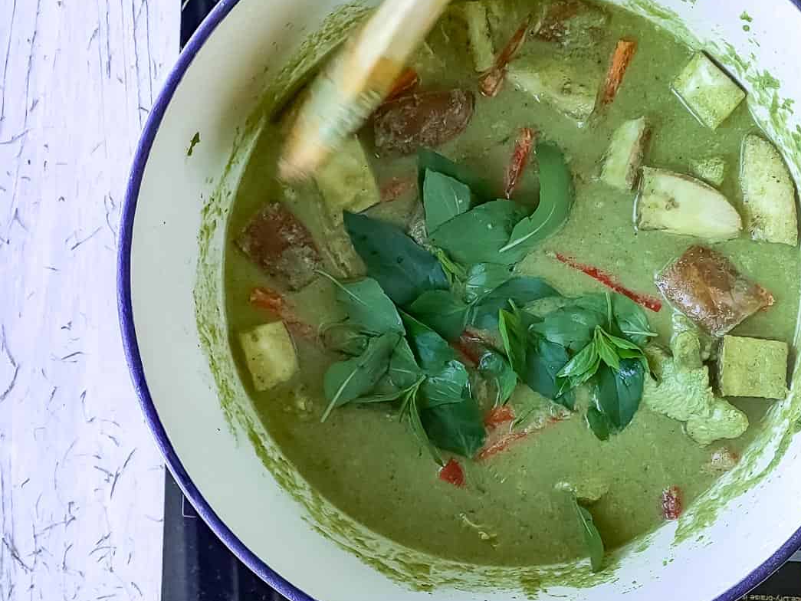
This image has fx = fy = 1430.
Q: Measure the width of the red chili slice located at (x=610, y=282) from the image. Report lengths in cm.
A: Roughly 0.4 centimeters.
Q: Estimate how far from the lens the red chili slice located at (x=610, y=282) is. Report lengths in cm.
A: Around 52.0 centimeters.
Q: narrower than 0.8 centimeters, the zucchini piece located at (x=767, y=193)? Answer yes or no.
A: No.
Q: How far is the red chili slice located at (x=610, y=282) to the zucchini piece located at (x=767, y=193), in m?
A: 0.068 meters or so.
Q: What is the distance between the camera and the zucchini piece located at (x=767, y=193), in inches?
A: I'd say 20.7 inches.
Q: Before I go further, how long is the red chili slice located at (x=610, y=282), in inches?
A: It comes to about 1.7 inches.
